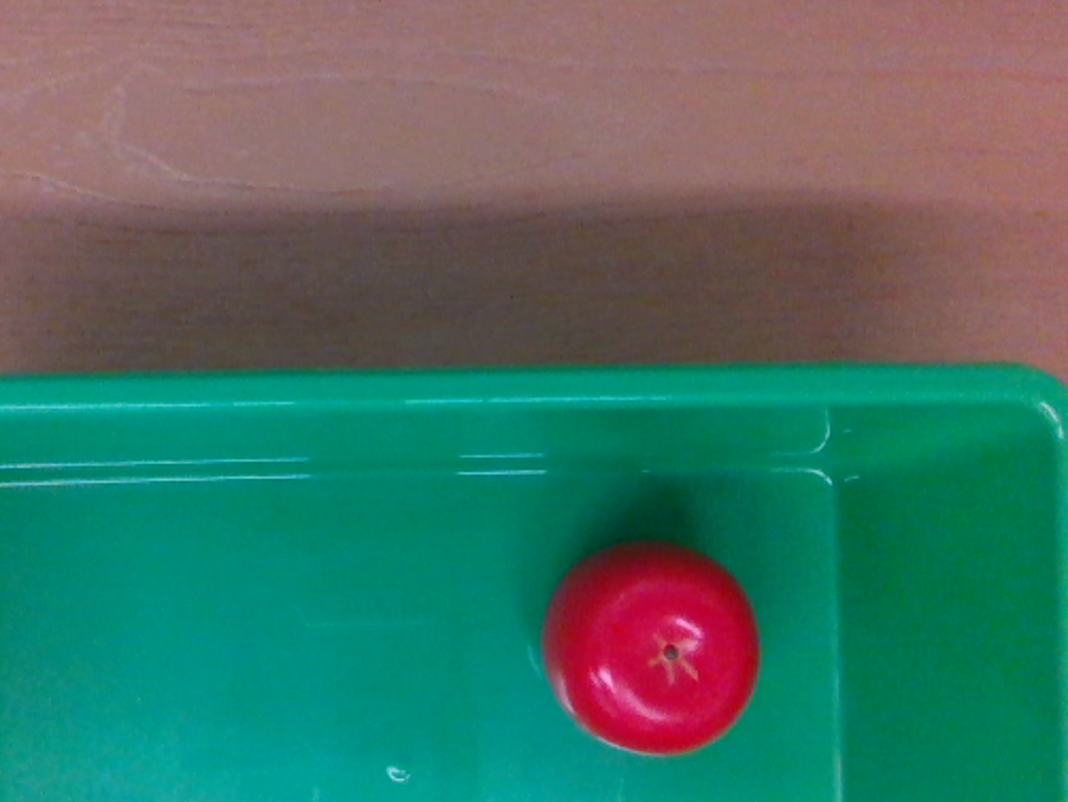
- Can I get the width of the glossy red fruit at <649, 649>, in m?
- Approx. 0.072 m
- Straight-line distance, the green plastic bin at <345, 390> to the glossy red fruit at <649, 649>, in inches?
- Approx. 5.7 in
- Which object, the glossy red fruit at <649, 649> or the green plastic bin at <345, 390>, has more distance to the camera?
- The glossy red fruit
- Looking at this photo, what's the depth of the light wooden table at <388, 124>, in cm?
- Approx. 50.4 cm
